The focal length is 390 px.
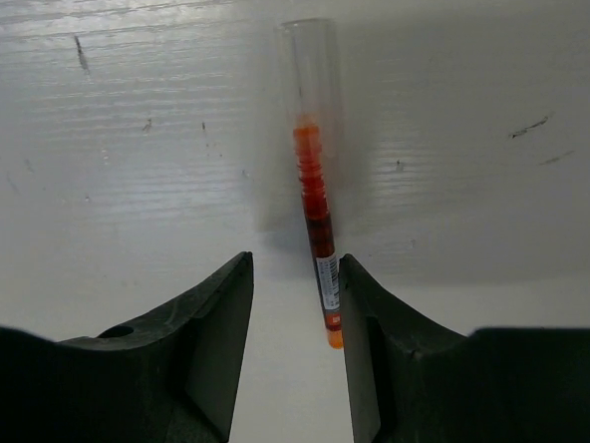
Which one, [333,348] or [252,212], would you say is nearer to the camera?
[252,212]

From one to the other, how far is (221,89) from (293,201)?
0.158 feet

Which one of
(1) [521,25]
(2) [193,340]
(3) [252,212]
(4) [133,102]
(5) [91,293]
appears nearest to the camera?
(2) [193,340]

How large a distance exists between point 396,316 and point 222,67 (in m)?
0.091

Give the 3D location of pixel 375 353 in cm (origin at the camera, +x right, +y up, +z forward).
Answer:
(1.4, -2.3, 6.8)

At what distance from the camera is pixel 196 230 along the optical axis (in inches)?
6.35

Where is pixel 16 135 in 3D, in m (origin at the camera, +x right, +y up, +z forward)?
(-0.099, 0.031, 0.141)

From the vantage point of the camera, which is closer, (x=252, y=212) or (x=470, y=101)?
(x=470, y=101)

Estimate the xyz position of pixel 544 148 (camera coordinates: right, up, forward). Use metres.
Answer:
(0.087, 0.025, 0.131)

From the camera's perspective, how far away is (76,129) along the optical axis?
0.138 metres

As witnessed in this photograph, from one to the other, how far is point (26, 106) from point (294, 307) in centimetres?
13.1

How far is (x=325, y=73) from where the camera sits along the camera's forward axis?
122 millimetres

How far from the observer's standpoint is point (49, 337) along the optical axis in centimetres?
20.7

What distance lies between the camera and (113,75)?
127mm

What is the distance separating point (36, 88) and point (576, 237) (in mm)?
206

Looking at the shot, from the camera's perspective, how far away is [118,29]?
119 mm

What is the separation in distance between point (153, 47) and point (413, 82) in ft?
0.269

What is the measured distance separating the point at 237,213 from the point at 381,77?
73 millimetres

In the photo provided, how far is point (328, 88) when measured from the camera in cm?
12.5

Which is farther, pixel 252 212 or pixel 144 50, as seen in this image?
pixel 252 212

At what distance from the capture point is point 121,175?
0.486ft

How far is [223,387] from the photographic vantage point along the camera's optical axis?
0.105 m

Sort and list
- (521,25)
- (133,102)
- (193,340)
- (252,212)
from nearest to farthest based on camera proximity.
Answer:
(193,340), (521,25), (133,102), (252,212)
